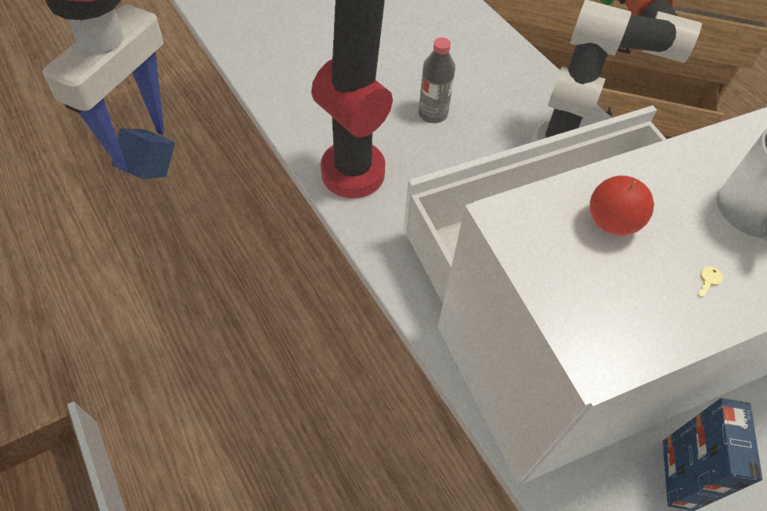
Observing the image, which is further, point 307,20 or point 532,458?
point 307,20

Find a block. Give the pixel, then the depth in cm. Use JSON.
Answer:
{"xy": [145, 152], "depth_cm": 75.8}

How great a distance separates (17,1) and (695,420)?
288.3cm

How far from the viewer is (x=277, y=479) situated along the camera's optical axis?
62.51 inches

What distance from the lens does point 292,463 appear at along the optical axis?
5.283 feet

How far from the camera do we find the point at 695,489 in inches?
31.12

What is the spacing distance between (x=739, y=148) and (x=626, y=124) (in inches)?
11.25

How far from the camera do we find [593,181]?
2.493 ft

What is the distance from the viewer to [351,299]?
1874 mm

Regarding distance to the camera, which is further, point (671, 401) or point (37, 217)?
point (37, 217)

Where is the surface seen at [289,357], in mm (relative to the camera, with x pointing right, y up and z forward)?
(-263, -286, 1768)

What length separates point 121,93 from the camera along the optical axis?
91.11 inches

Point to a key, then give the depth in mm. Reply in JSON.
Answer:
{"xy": [709, 279], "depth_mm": 685}

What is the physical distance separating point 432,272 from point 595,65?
440mm

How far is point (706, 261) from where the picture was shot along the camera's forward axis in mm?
702

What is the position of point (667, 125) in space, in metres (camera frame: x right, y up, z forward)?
(1.003, 0.458, 2.224)

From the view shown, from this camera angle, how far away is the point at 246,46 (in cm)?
134.9

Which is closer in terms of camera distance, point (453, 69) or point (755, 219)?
point (755, 219)

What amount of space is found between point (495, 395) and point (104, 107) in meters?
0.590
